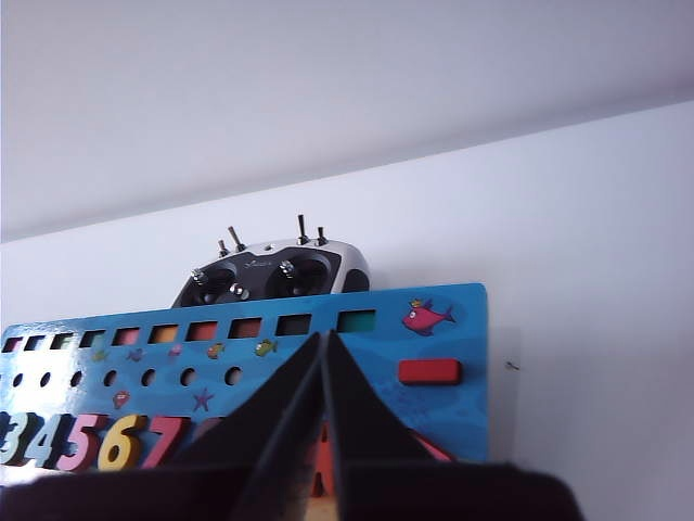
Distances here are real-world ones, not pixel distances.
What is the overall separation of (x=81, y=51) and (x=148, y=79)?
0.076 metres

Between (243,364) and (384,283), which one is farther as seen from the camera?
(384,283)

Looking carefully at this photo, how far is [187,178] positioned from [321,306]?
424 mm

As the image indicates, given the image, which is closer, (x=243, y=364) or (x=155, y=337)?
(x=243, y=364)

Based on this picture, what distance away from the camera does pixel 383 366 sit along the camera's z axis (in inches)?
10.54

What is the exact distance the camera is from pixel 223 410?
298 mm

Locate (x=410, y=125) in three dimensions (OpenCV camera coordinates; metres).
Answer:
(0.062, -0.144, 0.531)

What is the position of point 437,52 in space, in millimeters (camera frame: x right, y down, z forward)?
(80, -196, 471)

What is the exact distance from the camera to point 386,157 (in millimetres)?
560

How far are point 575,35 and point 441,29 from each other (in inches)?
4.59

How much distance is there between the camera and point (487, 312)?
10.19 inches

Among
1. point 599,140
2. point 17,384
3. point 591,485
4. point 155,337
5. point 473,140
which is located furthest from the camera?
point 473,140

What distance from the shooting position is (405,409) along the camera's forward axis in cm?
25.1

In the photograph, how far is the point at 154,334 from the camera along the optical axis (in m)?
0.359

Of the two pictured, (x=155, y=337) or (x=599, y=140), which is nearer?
(x=155, y=337)

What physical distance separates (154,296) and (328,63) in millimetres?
299

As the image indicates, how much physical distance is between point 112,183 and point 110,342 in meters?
0.389

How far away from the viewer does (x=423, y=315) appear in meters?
0.272

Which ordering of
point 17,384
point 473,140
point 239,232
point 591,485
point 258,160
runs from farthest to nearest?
point 258,160 → point 239,232 → point 473,140 → point 17,384 → point 591,485

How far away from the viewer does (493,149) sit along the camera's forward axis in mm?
486

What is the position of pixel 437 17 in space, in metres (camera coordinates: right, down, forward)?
(0.076, -0.218, 0.449)

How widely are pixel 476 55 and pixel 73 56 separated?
441 millimetres

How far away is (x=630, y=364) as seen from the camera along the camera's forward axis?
272mm
